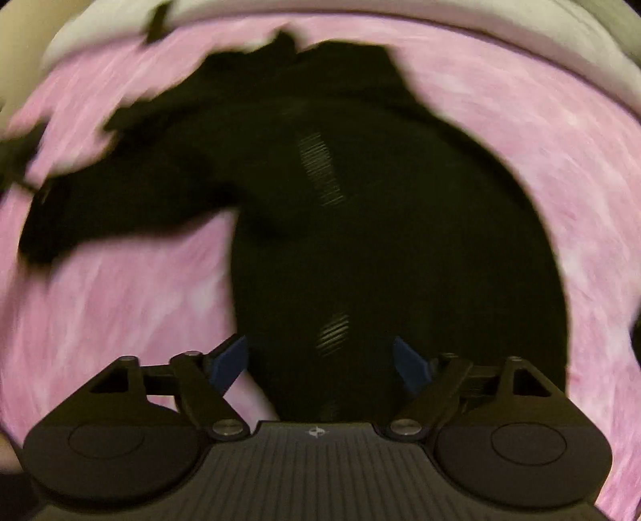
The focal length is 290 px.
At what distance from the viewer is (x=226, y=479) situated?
0.042m

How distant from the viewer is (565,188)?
291 millimetres

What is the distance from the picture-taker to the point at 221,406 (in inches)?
2.62

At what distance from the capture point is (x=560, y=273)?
25.6 centimetres

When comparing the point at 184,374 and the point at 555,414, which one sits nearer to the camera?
the point at 555,414

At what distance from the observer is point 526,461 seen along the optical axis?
0.126 ft

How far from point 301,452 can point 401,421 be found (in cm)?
2.4

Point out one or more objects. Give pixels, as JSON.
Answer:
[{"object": "crumpled black fabric garment", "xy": [360, 239]}]

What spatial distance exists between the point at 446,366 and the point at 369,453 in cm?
4.9

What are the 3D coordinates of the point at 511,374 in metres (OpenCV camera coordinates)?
(0.060, 0.030, 0.073)

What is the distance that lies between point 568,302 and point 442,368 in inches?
11.21

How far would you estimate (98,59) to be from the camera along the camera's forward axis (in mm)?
549

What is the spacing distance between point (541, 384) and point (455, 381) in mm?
29

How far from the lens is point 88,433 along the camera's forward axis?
4.4cm

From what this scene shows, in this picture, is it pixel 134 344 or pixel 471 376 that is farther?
pixel 134 344

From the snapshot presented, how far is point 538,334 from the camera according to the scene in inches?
9.19

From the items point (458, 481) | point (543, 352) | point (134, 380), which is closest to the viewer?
point (458, 481)

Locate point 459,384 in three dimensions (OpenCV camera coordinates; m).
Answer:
(0.042, 0.032, 0.076)
